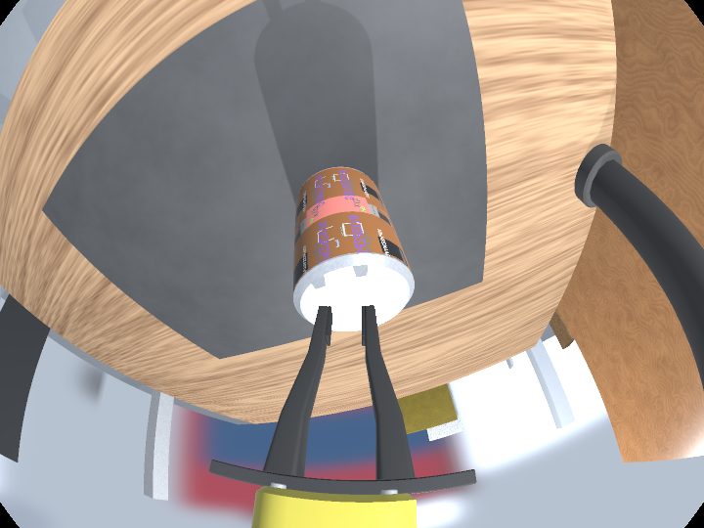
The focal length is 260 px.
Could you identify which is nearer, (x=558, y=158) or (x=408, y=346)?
(x=558, y=158)

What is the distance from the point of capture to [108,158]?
150 millimetres

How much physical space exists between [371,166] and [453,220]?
0.367ft

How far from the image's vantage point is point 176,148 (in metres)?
0.166

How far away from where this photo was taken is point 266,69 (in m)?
0.141

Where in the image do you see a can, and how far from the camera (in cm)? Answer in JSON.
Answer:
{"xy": [347, 251], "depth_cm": 13.3}

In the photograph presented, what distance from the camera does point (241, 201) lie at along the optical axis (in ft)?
0.704

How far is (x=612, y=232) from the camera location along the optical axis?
37.3 cm

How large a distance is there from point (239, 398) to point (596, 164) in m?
0.871

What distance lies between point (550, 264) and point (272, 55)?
0.471 metres

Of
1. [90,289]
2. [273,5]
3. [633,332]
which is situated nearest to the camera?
[273,5]

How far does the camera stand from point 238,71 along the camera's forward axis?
137 mm

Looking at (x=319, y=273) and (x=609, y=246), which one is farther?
(x=609, y=246)

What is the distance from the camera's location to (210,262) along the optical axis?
25.9 cm

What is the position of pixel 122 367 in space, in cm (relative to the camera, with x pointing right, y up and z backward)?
(-56.9, -25.6, -44.5)

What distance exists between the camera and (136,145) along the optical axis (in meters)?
0.152

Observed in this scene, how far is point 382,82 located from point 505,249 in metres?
0.264

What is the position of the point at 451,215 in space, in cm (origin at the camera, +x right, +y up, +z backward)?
(10.3, 5.0, -25.9)
